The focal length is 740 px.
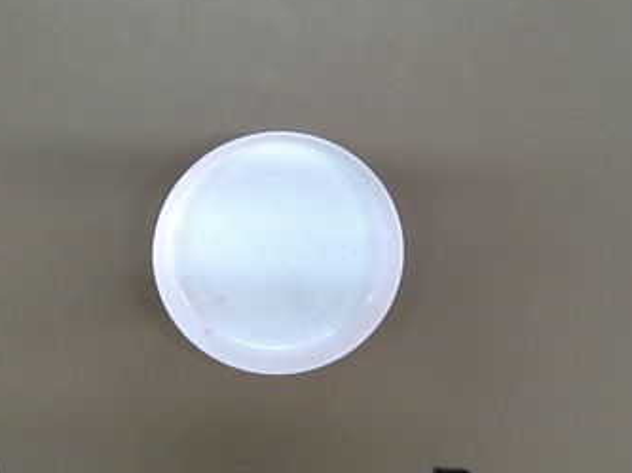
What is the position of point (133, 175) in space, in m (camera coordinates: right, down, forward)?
(-0.135, -0.045, 0.534)

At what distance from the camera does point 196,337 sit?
551 mm

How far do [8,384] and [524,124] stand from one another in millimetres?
441

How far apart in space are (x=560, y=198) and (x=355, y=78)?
0.18 m

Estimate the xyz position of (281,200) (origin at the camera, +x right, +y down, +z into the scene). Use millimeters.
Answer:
(-26, -27, 546)

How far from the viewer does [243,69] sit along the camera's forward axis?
525mm

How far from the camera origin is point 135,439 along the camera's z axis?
0.58m

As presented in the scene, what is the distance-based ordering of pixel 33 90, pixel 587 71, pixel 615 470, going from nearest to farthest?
pixel 33 90 → pixel 587 71 → pixel 615 470

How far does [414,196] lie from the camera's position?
0.56 meters

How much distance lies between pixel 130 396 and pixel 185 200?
0.16 meters

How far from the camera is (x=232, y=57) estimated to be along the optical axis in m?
0.52

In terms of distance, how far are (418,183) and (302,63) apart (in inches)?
4.87

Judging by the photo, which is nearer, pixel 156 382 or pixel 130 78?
pixel 130 78

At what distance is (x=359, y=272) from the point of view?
0.56m

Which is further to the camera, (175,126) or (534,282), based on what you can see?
(534,282)

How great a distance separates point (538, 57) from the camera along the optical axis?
54.3 centimetres

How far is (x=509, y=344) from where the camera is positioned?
1.933 feet

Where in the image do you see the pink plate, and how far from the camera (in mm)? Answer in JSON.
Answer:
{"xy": [278, 249], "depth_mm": 553}
